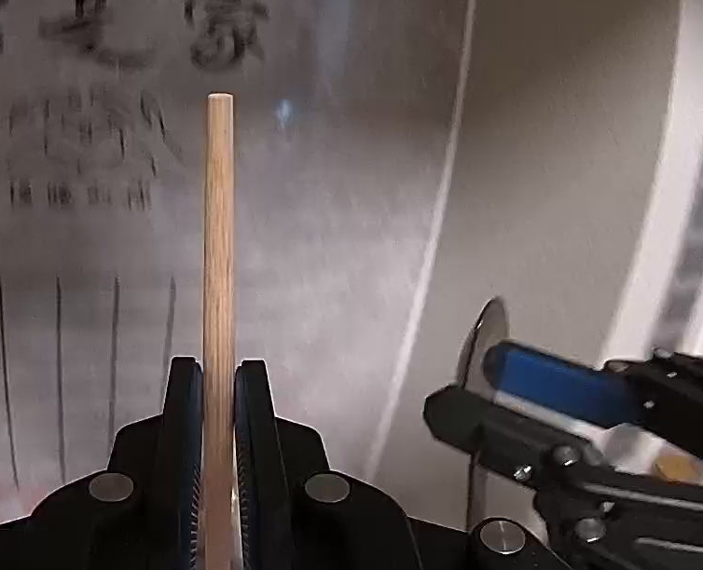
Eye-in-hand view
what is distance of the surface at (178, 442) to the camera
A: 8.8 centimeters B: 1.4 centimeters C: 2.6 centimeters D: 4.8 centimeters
A
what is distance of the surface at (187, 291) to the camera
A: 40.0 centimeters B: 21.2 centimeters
A
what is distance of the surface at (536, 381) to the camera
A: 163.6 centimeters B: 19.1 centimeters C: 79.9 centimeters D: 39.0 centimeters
B
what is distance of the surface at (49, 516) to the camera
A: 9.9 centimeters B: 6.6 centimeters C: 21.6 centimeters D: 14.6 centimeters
B
